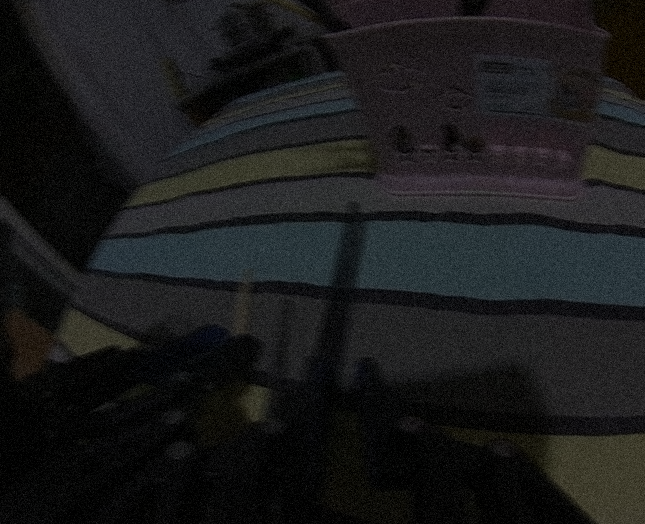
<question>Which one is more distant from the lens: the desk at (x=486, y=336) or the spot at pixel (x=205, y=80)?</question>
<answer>the spot at pixel (x=205, y=80)</answer>
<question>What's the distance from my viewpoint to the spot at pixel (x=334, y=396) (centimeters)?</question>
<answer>11.8 cm</answer>
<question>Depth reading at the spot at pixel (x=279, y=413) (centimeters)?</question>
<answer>8.2 cm</answer>
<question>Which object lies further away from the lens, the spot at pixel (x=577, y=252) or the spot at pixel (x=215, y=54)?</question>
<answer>the spot at pixel (x=215, y=54)</answer>
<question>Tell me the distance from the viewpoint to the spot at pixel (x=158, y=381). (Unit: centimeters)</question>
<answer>12.6 cm</answer>
